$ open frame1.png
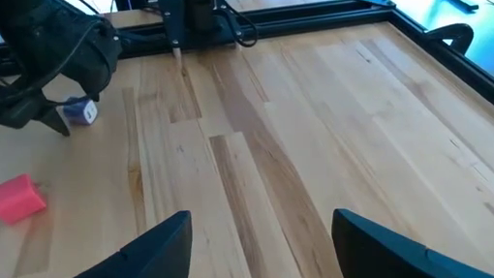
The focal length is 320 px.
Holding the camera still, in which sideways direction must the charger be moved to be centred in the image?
right
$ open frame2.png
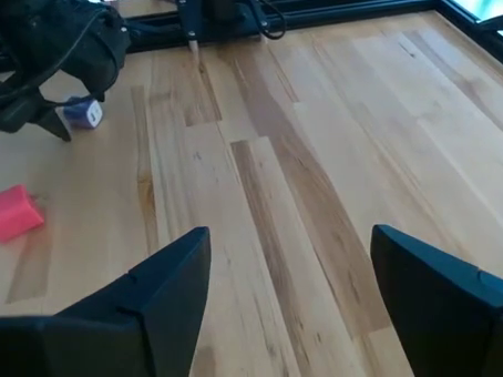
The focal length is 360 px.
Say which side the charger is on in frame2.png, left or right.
left
